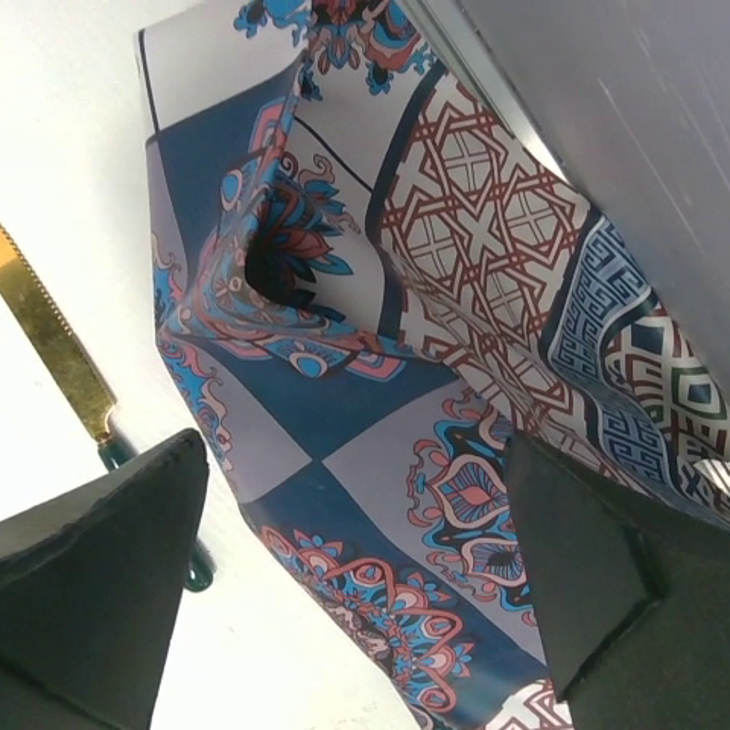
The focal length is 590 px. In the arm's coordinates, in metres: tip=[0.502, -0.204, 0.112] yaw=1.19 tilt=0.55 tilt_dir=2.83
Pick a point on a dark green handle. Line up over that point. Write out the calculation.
Dark green handle: pixel (113, 452)
Where the gripper would land: (359, 409)
Error right in the picture ≈ -0.108 m
Error up in the picture ≈ -0.051 m
Picture right, in the arm's axes = (cos(yaw), sin(yaw)) = (cos(1.19), sin(1.19)) = (0.372, 0.928)
Picture up, in the arm's axes = (-sin(yaw), cos(yaw)) = (-0.928, 0.372)
Move = error right × picture right + error up × picture up = -0.108 × (0.372, 0.928) + (-0.051) × (-0.928, 0.372) = (0.007, -0.119) m
Target = tip + move = (0.502, -0.204) + (0.007, -0.119) = (0.509, -0.323) m
Length of the move = √(0.007² + (-0.119)²) = 0.119 m
Lined up to begin with (within 0.02 m)? 0.119 ≥ 0.02, so no
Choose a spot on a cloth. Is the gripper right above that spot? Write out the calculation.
Cloth: pixel (387, 295)
Where the gripper would land: (359, 409)
Error right in the picture ≈ 0.007 m
Error up in the picture ≈ 0.030 m
Picture right, in the arm's axes = (cos(yaw), sin(yaw)) = (cos(1.19), sin(1.19)) = (0.372, 0.928)
Picture up, in the arm's axes = (-sin(yaw), cos(yaw)) = (-0.928, 0.372)
Move = error right × picture right + error up × picture up = 0.007 × (0.372, 0.928) + 0.030 × (-0.928, 0.372) = (-0.025, 0.018) m
Target = tip + move = (0.502, -0.204) + (-0.025, 0.018) = (0.477, -0.186) m
Length of the move = √((-0.025)² + 0.018²) = 0.031 m
Lined up (within 0.02 m)? 0.031 ≥ 0.02, so no
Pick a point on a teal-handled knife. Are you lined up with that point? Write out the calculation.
Teal-handled knife: pixel (46, 327)
Where the gripper would land: (359, 409)
Error right in the picture ≈ -0.128 m
Error up in the picture ≈ 0.004 m
Picture right, in the arm's axes = (cos(yaw), sin(yaw)) = (cos(1.19), sin(1.19)) = (0.372, 0.928)
Picture up, in the arm's axes = (-sin(yaw), cos(yaw)) = (-0.928, 0.372)
Move = error right × picture right + error up × picture up = -0.128 × (0.372, 0.928) + 0.004 × (-0.928, 0.372) = (-0.051, -0.117) m
Target = tip + move = (0.502, -0.204) + (-0.051, -0.117) = (0.451, -0.321) m
Length of the move = √((-0.051)² + (-0.117)²) = 0.128 m
Lined up (within 0.02 m)? 0.128 ≥ 0.02, so no
